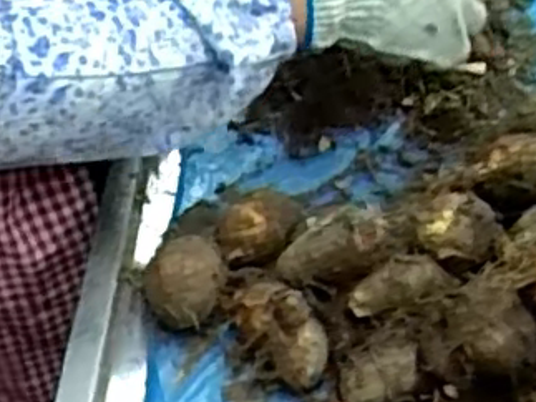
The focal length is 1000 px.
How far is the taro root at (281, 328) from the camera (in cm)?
54.6
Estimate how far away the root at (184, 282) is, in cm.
57.0
